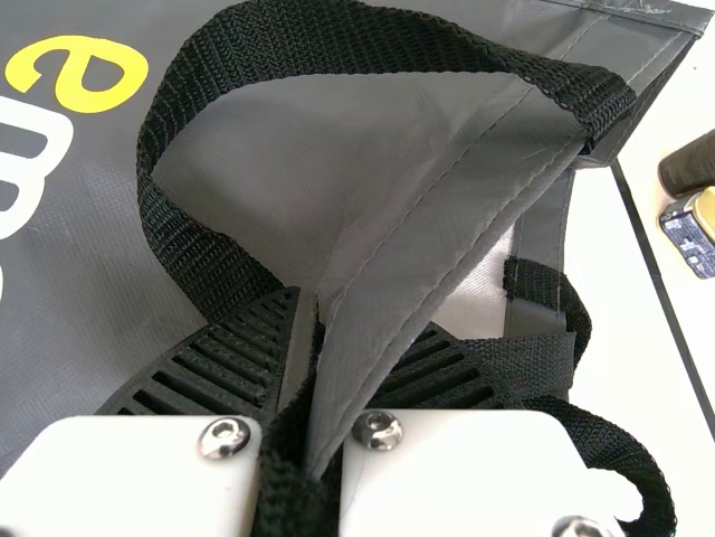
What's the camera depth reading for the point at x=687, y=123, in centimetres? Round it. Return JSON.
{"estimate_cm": 55}
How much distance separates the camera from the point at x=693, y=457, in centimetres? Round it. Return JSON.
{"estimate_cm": 40}
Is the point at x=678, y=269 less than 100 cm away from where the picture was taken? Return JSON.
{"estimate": true}
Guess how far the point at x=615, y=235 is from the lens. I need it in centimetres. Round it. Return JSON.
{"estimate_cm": 46}
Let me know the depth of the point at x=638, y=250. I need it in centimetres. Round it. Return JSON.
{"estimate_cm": 46}
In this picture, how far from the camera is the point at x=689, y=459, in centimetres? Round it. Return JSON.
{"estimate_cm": 40}
